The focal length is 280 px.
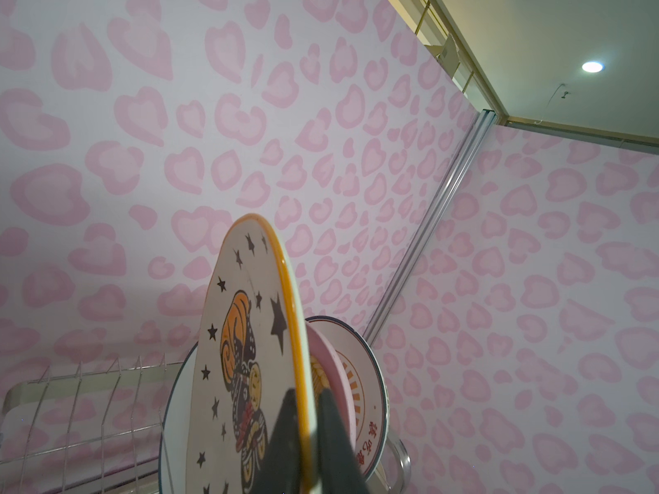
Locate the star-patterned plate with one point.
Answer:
(248,342)

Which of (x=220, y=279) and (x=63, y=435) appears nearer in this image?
(x=220, y=279)

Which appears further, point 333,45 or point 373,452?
point 333,45

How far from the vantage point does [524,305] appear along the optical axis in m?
0.68

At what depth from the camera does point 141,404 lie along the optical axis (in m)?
0.50

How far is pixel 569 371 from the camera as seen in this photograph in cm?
62.3

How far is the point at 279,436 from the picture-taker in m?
0.07

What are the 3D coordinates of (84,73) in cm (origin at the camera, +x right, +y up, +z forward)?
(-27.0, 17.9, 28.2)

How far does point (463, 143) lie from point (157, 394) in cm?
91.7

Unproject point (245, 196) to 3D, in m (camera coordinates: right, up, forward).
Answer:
(-0.146, 0.080, 0.465)

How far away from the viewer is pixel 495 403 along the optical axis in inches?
27.50

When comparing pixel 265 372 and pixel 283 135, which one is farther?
pixel 283 135

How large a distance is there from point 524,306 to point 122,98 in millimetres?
847

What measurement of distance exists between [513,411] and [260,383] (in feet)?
2.54

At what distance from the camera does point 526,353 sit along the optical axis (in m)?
0.67

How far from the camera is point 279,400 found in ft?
0.34

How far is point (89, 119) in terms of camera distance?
0.982 ft

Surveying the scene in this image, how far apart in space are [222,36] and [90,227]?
0.29 meters
